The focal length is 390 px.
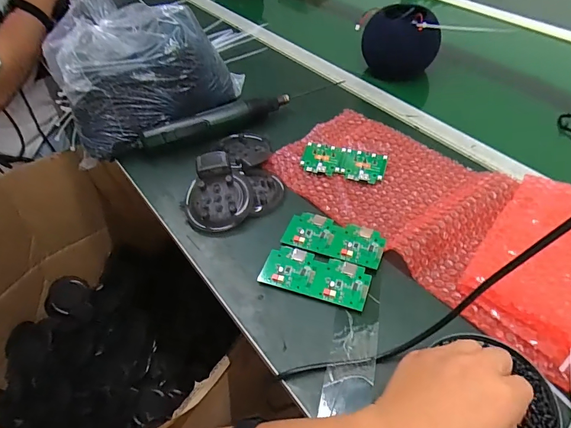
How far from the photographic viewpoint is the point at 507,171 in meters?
0.531

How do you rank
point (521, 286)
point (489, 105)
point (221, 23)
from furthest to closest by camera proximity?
point (221, 23), point (489, 105), point (521, 286)

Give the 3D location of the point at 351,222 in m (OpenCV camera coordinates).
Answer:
(0.082, 0.011, 0.479)

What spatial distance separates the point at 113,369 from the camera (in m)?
0.895

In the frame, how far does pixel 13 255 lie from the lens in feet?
3.150

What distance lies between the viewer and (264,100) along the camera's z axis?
0.628 metres

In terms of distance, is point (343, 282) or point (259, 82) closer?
point (343, 282)

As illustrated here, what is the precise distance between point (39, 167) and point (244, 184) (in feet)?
1.687

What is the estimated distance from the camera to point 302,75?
725 mm

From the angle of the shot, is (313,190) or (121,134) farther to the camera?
(121,134)

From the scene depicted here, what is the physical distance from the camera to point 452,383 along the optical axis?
0.255 metres

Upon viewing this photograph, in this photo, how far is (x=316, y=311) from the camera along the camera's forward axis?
15.93 inches

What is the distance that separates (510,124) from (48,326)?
1.049 metres

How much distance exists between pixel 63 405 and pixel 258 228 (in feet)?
2.313

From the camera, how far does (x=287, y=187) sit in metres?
0.528

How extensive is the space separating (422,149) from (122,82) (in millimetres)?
436

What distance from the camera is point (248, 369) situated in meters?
0.549

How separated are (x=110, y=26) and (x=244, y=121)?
0.240m

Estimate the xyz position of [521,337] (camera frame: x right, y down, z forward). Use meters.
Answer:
(0.225, 0.118, 0.364)

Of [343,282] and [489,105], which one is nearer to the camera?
[343,282]

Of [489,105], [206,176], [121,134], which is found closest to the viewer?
[206,176]

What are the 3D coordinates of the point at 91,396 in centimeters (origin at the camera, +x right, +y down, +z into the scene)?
(-43.9, 41.4, 86.6)

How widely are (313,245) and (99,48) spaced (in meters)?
0.419
